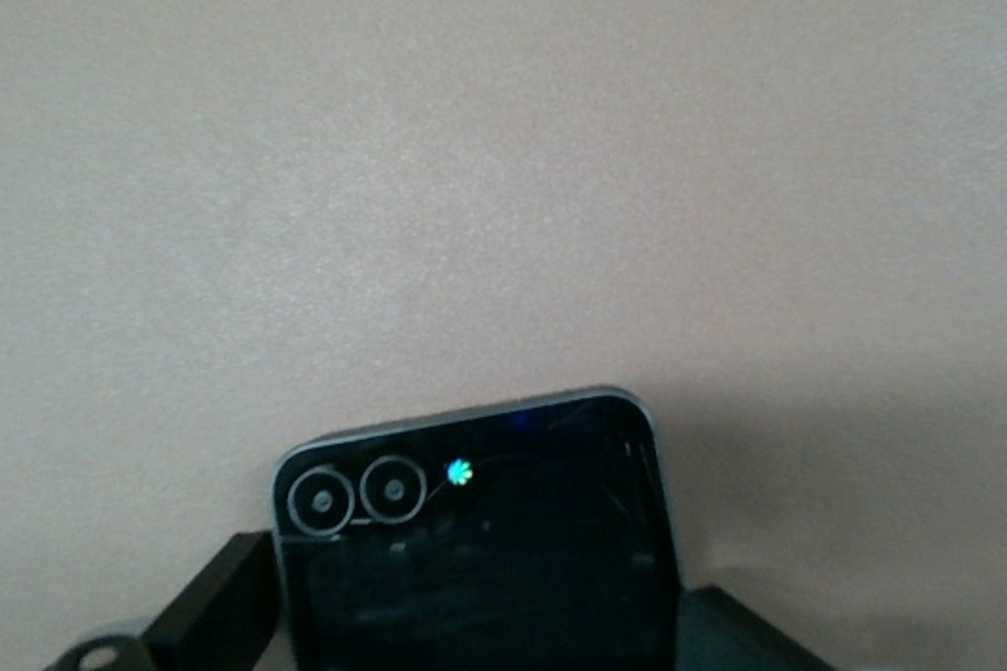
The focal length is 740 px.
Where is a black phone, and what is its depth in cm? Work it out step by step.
Position in the image: (478, 569)
Edges: (287, 607), (672, 539)
Size in the image = sqrt((672 - 287)^2 + (607 - 539)^2) = 391 px
True size: about 7.3 cm
Distance = focal length * true size / size in the image = 740 * 7.3 / 391 = 13.8 cm
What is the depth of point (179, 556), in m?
0.149
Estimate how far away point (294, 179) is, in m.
0.155
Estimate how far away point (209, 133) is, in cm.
15.6
